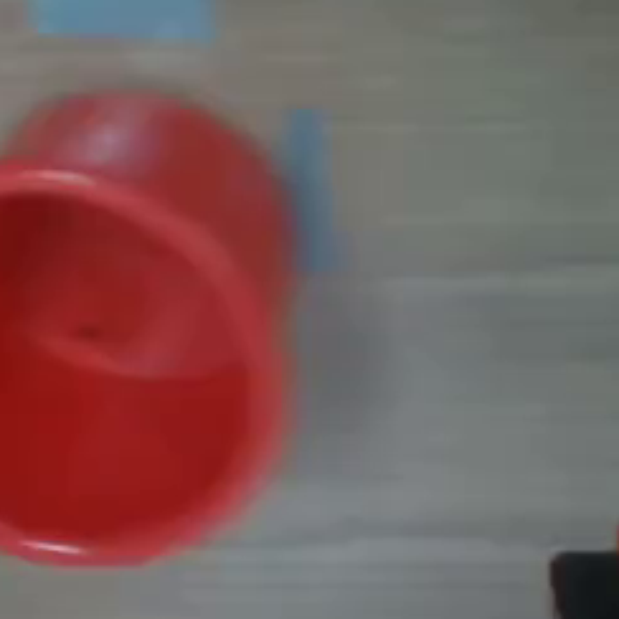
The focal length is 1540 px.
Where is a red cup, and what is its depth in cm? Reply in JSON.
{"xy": [64, 313], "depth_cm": 39.0}
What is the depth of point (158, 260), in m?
0.387
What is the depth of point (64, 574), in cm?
43.0
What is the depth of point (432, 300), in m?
0.394
